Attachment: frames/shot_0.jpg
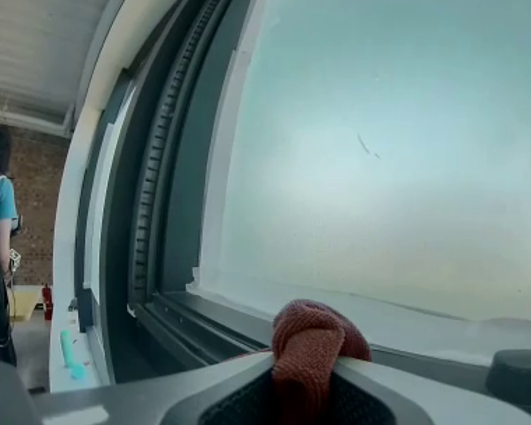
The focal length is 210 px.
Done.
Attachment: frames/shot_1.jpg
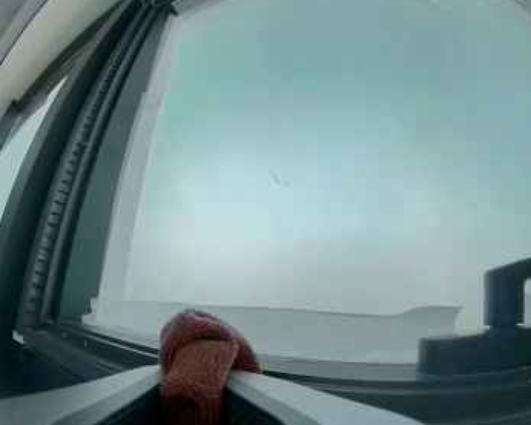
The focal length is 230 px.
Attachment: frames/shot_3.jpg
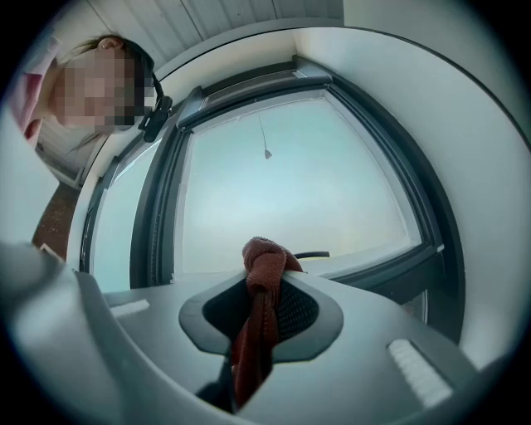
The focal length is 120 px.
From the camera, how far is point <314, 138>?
41.2 centimeters

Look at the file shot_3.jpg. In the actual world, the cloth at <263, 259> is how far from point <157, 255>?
44.1 centimeters

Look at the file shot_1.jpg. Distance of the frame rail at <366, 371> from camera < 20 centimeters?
Yes

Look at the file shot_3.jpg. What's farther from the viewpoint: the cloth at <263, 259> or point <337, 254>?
Point <337, 254>

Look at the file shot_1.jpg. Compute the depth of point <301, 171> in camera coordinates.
22.5 centimeters

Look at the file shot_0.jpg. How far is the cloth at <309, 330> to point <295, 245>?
10.7 centimeters

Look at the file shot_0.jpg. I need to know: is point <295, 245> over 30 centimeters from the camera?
No

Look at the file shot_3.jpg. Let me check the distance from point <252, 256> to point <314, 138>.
47.5 centimeters

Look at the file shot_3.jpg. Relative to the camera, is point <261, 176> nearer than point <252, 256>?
No

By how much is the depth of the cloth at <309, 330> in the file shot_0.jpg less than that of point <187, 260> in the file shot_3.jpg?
28.0 centimeters

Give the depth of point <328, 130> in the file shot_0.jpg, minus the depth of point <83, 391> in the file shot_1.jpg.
14.5 centimeters

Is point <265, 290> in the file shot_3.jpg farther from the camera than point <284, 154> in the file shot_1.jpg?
No

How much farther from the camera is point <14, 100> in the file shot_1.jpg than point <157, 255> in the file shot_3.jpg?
80.5 centimeters

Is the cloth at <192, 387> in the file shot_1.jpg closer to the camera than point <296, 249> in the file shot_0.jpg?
Yes

